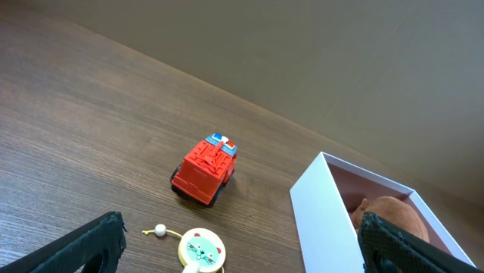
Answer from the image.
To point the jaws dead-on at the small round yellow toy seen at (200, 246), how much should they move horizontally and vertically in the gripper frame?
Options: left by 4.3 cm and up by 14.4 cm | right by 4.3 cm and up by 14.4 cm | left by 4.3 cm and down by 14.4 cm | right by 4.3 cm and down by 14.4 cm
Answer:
left by 4.3 cm and down by 14.4 cm
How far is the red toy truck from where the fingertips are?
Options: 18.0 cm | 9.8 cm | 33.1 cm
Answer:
18.0 cm
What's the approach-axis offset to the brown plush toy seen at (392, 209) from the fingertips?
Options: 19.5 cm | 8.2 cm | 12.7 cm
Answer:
19.5 cm
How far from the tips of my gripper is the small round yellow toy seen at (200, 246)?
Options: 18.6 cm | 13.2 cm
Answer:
18.6 cm
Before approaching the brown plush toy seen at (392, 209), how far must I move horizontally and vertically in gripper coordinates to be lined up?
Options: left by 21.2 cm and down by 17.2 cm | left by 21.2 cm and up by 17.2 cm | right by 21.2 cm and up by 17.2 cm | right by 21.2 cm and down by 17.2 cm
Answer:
right by 21.2 cm and down by 17.2 cm
